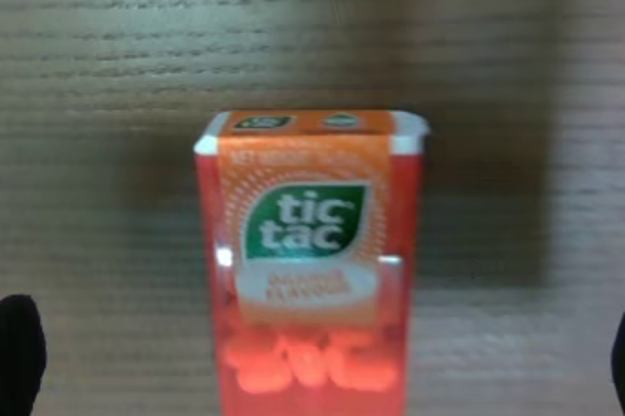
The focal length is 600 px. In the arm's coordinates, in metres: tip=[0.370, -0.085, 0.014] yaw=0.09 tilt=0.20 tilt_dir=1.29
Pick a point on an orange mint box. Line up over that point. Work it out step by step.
Orange mint box: pixel (312, 270)
Where the gripper would land: (316, 305)
Offset right in the image: about -0.001 m
Offset up in the image: about 0.007 m
Image right, in the arm's axes = (cos(yaw), sin(yaw)) = (cos(0.09), sin(0.09)) = (0.996, 0.090)
Image up, in the arm's axes = (-sin(yaw), cos(yaw)) = (-0.090, 0.996)
Move = offset right * image right + offset up * image up = -0.001 * (0.996, 0.090) + 0.007 * (-0.090, 0.996) = (-0.002, 0.007) m
Goal = tip + move = (0.370, -0.085) + (-0.002, 0.007) = (0.368, -0.078) m
Length of the move = sqrt((-0.002)^2 + 0.007^2) = 0.007 m
Lined up before moving (within 0.02 m)? 0.007 < 0.02, so yes
